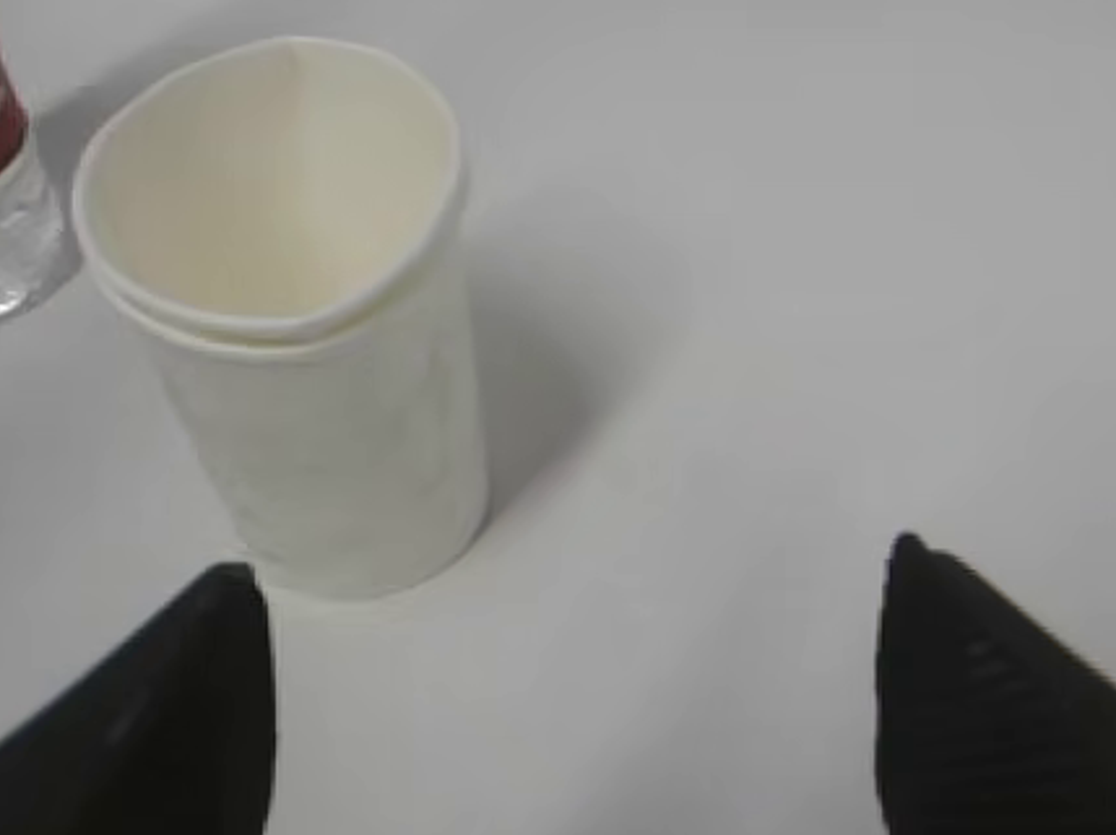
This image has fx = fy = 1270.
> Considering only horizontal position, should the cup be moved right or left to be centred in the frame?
right
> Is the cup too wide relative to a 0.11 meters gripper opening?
no
